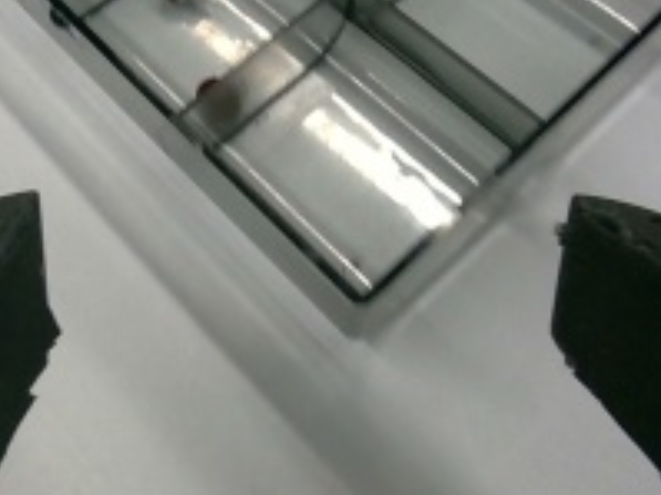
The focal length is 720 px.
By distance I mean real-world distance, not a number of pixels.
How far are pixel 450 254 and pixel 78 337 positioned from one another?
3.54 inches

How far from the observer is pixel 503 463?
0.16m

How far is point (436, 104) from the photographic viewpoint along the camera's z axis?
189 mm

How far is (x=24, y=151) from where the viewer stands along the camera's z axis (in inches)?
7.23

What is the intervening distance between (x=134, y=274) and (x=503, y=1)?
0.406 ft

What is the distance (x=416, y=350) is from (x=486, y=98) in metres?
0.06

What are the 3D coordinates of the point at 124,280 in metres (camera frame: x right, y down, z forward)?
(-0.050, 0.008, 0.172)

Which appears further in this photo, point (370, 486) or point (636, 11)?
point (636, 11)

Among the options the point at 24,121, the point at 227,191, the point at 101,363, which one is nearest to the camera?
the point at 227,191

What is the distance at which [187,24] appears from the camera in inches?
7.70

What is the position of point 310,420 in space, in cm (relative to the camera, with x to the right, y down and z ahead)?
(-0.5, 3.8, 16.2)

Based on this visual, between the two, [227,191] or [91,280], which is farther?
[91,280]

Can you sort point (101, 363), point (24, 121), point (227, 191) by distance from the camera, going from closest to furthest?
point (227, 191) → point (101, 363) → point (24, 121)

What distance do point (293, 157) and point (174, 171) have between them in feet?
0.10

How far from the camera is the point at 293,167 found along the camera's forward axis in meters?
0.18

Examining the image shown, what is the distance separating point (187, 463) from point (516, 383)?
7.4cm

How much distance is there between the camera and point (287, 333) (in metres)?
0.17

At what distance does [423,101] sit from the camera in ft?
0.62

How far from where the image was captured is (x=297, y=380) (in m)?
0.17

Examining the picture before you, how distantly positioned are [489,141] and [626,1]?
5.9cm

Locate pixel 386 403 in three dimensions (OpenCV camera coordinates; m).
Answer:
(0.012, 0.034, 0.164)

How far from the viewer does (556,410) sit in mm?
166
